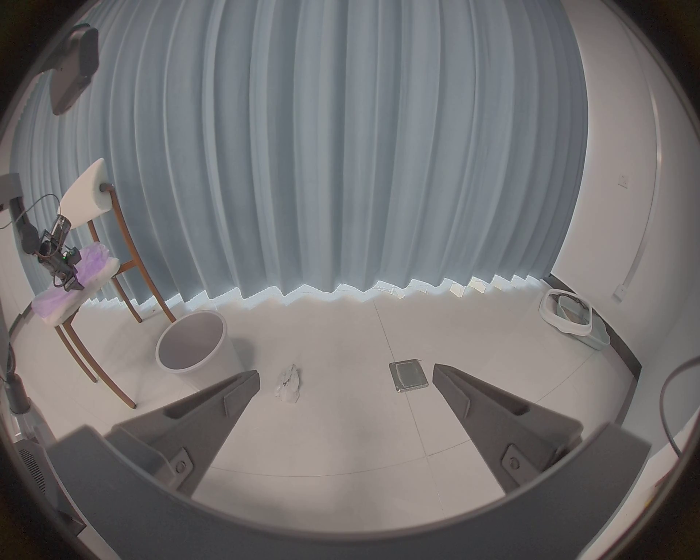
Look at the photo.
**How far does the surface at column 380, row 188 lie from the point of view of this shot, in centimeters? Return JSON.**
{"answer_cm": 69.0}

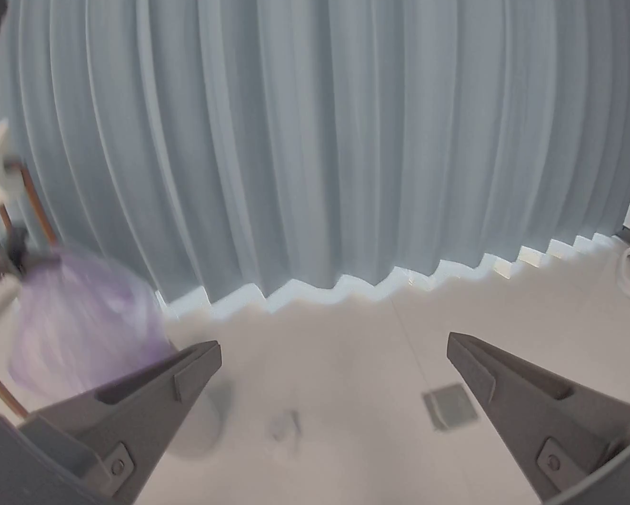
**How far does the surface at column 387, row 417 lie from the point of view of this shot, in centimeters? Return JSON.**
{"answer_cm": 52.6}

